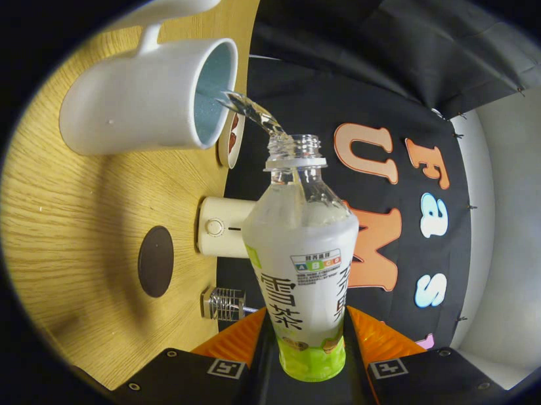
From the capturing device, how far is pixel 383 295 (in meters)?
0.612

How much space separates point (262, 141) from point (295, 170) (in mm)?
644

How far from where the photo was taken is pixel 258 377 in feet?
0.203

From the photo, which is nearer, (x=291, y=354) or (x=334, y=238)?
(x=334, y=238)

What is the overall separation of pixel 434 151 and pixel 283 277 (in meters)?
1.119

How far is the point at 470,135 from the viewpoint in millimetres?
949

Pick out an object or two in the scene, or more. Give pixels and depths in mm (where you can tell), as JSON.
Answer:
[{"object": "wooden table", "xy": [75, 237]}, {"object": "thin clear stream", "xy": [252, 111]}, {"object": "white ceramic mug", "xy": [147, 99]}, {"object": "dark round coaster", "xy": [155, 261]}, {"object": "white-and-green label", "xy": [302, 270], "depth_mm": 81}]

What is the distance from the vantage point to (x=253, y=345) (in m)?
0.088

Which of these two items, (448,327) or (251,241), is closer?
(251,241)

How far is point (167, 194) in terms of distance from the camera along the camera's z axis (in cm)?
23.0

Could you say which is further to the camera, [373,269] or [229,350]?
[373,269]

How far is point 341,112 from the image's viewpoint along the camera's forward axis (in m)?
0.754

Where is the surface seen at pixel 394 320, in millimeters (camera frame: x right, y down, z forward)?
(452, 515, 598)

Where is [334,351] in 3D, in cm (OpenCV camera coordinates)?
(3.6, 10.9, 10.0)

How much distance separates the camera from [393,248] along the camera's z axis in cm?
65.6

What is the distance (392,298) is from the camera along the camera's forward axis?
61.5cm

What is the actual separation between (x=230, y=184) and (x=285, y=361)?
586mm

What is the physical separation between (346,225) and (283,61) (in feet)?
3.126
